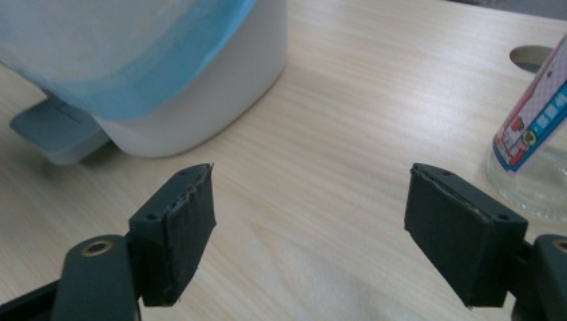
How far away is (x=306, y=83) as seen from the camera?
0.245 metres

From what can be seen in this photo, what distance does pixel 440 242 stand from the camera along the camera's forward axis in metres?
0.076

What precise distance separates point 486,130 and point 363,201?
0.106m

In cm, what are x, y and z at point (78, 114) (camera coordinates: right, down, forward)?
(-13.7, -3.1, 19.2)

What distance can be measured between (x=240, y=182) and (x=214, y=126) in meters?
0.046

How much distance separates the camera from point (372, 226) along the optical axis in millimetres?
160

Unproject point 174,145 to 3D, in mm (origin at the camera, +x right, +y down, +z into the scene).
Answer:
(-72, -10, 192)

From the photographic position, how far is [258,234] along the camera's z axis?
0.162 m

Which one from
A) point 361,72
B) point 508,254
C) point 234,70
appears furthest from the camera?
point 361,72

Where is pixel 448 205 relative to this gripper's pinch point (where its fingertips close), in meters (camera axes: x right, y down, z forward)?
(0.032, 0.005, -0.041)

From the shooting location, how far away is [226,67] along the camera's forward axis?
0.592 feet

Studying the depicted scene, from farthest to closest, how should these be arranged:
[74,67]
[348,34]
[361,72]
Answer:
[348,34] → [361,72] → [74,67]

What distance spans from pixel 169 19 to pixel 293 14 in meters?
0.235

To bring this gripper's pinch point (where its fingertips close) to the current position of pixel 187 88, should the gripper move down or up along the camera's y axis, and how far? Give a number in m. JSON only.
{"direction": "up", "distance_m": 0.047}

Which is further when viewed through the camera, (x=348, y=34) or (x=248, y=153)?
(x=348, y=34)

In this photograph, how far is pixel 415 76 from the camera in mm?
241

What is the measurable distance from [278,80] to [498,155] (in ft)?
0.546

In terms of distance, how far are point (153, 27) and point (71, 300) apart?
0.115 metres

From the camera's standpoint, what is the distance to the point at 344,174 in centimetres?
18.4

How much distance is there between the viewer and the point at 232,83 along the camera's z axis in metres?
0.192

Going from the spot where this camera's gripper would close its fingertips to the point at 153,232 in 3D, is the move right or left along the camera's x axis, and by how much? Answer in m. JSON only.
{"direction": "left", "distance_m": 0.037}

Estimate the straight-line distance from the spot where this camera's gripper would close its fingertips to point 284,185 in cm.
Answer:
7.0

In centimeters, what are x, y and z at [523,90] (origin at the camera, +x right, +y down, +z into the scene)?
(18.5, -5.4, 22.1)

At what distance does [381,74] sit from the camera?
0.246m

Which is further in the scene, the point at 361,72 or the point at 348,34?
the point at 348,34

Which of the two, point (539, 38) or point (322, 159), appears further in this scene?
point (539, 38)

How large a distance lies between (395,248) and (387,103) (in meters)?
0.116
